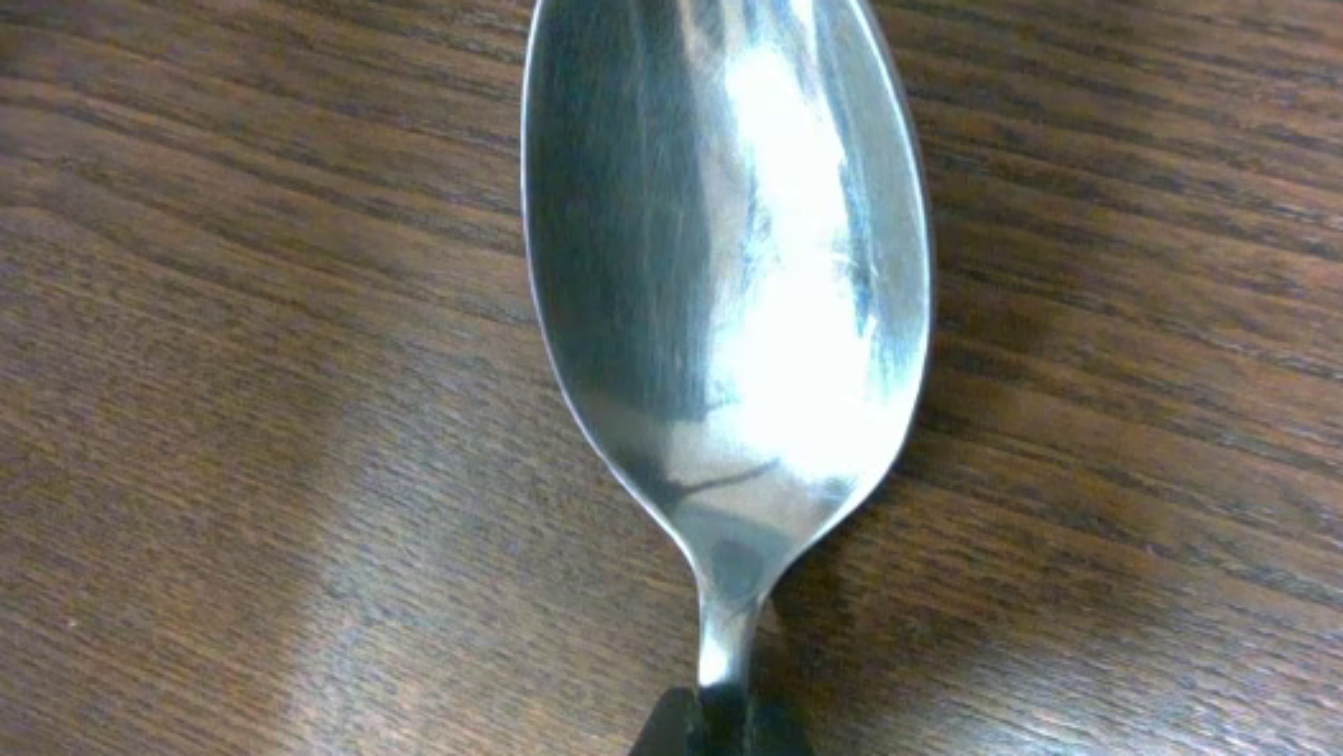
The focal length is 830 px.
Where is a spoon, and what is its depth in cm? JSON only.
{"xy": [728, 210], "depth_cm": 8.5}
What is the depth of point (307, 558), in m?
0.110
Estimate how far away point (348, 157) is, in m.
0.101
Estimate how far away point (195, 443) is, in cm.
11.2
